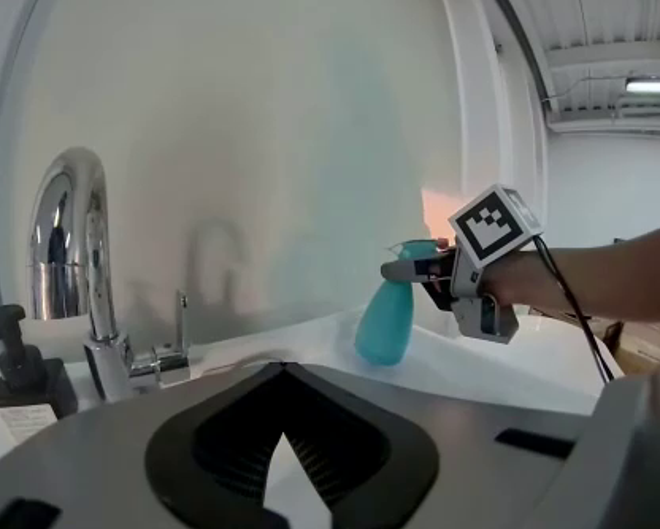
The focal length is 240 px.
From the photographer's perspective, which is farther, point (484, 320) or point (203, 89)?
point (203, 89)

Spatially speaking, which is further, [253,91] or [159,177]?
[253,91]

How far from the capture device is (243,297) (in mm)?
456

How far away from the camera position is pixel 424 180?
849 mm

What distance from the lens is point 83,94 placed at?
19.4 cm

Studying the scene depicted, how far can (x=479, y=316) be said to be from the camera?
0.963ft

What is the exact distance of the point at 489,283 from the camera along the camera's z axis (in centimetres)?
27.3

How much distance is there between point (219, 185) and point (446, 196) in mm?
949

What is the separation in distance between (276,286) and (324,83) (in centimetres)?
50.3

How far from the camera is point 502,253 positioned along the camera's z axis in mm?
249

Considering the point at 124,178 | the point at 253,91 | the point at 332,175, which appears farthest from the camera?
the point at 332,175

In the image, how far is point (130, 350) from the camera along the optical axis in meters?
0.180

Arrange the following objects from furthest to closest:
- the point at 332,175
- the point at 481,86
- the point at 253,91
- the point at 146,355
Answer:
the point at 481,86
the point at 332,175
the point at 253,91
the point at 146,355

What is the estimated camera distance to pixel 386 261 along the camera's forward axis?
2.486 feet

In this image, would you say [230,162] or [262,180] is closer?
[230,162]

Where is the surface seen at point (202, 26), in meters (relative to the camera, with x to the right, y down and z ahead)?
(-0.223, -0.461, 0.285)

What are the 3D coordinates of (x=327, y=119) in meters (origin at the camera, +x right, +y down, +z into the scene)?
(0.005, -0.345, 0.518)

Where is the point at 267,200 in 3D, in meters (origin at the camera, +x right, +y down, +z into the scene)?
(-0.123, -0.127, 0.453)

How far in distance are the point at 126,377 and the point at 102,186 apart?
7.11 inches

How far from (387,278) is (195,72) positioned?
48.7cm

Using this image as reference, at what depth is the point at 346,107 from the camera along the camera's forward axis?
1.807 feet

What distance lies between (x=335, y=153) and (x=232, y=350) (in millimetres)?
486

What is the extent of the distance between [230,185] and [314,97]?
302 mm
